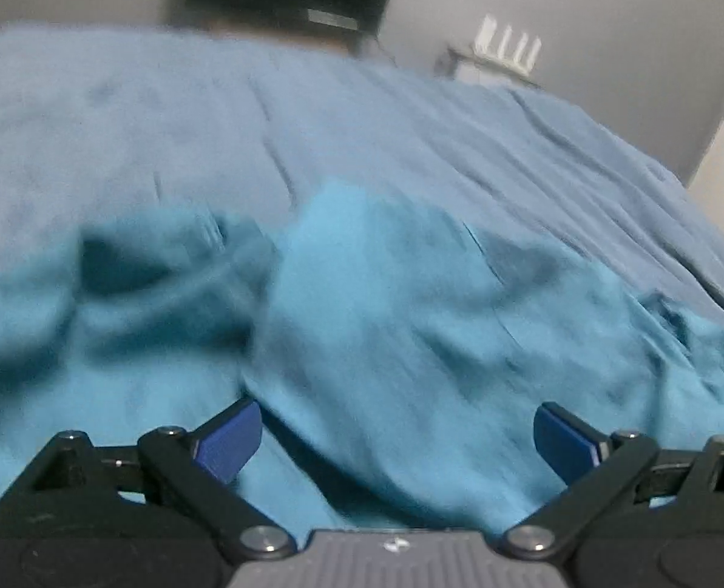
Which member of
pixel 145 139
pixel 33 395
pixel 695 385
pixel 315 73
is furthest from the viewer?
pixel 315 73

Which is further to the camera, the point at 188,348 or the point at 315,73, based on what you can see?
the point at 315,73

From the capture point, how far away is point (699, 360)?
32.0 cm

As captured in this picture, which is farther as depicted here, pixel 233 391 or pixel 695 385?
pixel 695 385

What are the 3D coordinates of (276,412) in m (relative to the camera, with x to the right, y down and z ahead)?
(-0.042, 0.057, 0.210)

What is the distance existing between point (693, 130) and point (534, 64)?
1181 millimetres

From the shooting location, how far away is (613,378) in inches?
10.89

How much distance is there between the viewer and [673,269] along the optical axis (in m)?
0.558

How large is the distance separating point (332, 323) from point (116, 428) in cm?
12.0

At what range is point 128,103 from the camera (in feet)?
1.552

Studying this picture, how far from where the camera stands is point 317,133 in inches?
21.18

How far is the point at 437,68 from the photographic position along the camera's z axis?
1803mm

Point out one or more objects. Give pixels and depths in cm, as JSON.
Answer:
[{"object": "bright teal garment", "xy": [386, 331], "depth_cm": 23.1}, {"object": "blue bed cover", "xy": [143, 136], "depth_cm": 41.6}]

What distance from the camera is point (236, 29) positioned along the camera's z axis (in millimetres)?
1481

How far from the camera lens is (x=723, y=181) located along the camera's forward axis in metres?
1.929

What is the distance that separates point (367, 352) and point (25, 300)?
0.166 m

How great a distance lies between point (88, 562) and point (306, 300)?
0.188 m

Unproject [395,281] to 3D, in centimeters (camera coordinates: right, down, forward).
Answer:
(1.9, -0.7, 25.0)
